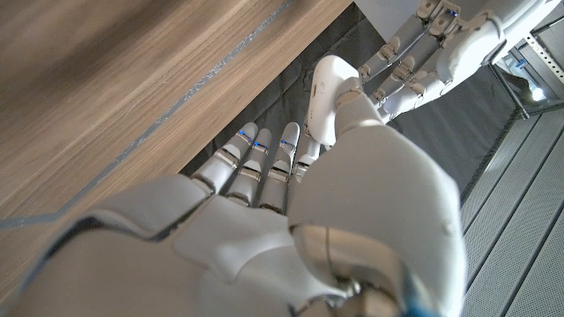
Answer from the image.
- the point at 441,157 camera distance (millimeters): 775
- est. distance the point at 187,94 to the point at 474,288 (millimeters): 1761
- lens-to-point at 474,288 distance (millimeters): 1187
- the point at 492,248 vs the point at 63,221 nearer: point at 63,221
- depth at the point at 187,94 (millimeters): 341
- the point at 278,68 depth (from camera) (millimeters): 601
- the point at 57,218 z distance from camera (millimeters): 307
